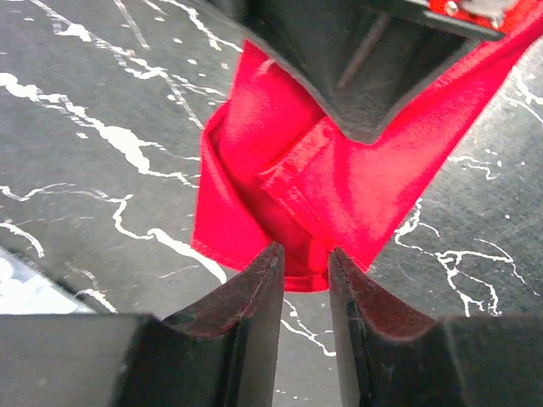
<question>What's the distance between the gripper's fingertips and the red cloth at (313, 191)?
A) 2 cm
B) 1 cm
C) 3 cm</question>
<answer>C</answer>
